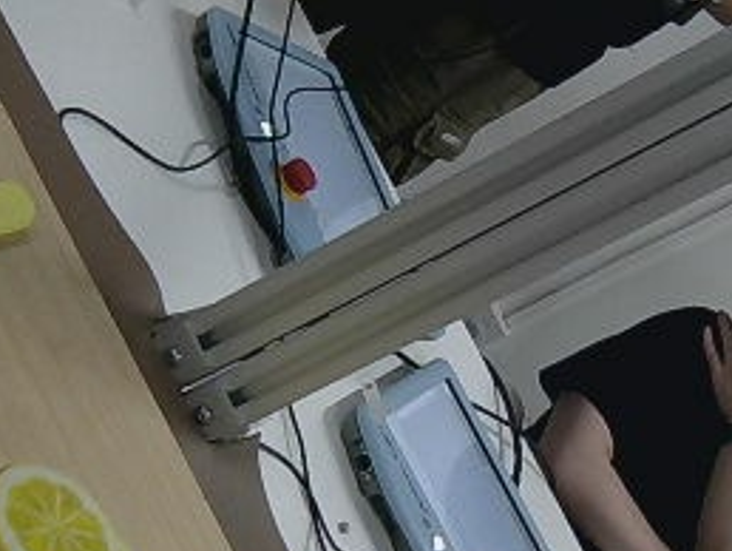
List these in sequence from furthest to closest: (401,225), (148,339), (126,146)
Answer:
(126,146) > (148,339) > (401,225)

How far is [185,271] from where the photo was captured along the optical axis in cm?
95.8

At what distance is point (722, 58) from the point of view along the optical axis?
21.88 inches

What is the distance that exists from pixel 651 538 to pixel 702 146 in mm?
1119

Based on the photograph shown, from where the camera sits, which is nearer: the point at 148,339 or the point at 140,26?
the point at 148,339

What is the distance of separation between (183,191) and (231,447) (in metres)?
0.362

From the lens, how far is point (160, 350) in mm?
669

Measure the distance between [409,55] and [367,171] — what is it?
422 mm

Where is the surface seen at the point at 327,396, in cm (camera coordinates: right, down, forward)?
(-2.9, 9.5, 104.0)

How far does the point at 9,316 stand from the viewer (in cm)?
57.5

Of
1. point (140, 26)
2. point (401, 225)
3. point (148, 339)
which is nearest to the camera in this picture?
point (401, 225)

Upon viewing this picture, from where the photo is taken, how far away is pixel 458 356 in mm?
1284

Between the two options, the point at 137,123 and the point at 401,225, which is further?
the point at 137,123

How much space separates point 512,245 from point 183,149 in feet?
1.596

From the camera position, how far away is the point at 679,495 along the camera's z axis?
1632 mm

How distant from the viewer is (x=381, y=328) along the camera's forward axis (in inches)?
24.75

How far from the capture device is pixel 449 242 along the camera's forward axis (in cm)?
61.0

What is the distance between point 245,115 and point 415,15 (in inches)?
23.09

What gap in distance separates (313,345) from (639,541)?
1.047 metres

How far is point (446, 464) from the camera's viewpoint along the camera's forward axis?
1.105 m

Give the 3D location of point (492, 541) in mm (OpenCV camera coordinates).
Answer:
(107, 227, 1110)

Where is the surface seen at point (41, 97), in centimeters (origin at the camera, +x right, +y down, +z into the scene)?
(-16.2, -8.9, 70.3)

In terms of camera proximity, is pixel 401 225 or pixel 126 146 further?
pixel 126 146
